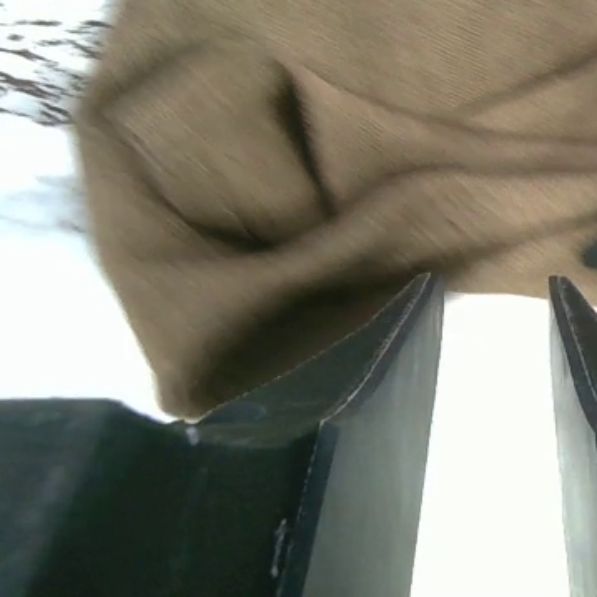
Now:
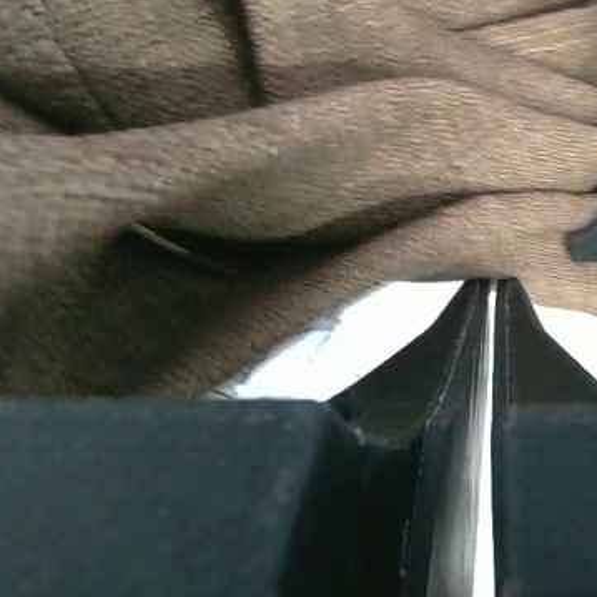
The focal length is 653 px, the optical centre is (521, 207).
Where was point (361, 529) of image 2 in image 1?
on the gripper
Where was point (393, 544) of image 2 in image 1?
on the gripper
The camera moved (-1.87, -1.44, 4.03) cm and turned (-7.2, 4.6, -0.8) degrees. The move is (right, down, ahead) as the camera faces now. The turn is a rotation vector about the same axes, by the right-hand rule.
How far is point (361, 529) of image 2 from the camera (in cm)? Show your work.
Match in image 1: it moves with the camera, so can't triangulate
Estimated depth ~ 4.5 cm
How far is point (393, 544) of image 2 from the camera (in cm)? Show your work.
Match in image 1: it moves with the camera, so can't triangulate
Estimated depth ~ 5.4 cm
